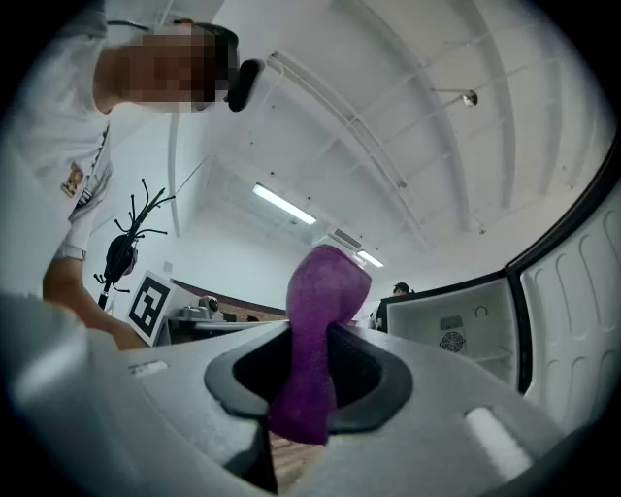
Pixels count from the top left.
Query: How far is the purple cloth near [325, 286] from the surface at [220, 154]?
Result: 281.6 cm
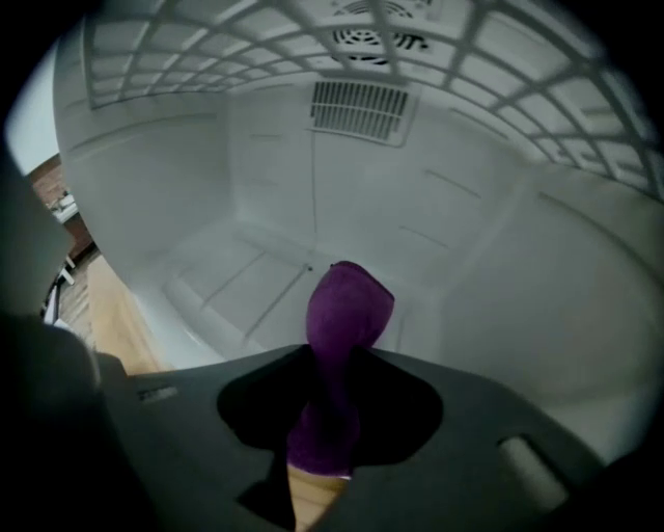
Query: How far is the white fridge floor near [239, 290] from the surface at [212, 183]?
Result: 16.2 cm
